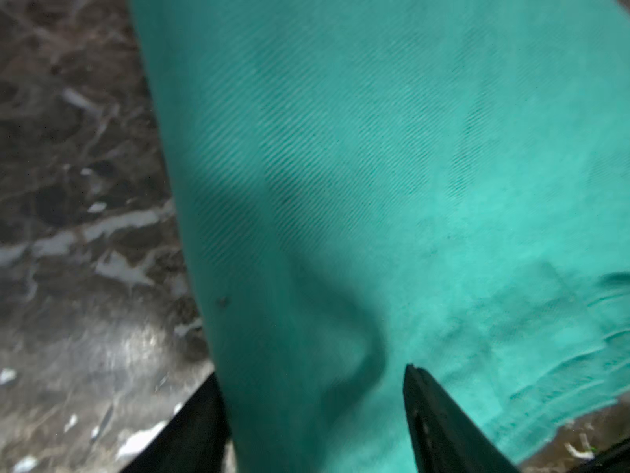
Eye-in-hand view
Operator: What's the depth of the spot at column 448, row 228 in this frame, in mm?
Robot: Estimated at 106 mm.
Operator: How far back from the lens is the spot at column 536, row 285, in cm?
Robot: It's roughly 13.0 cm from the lens.
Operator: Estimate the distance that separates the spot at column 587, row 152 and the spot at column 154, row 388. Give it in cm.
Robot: About 21.3 cm apart.
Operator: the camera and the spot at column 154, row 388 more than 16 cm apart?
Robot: No
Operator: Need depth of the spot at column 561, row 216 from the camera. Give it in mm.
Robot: Close to 122 mm.
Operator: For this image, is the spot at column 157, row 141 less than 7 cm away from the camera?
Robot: No
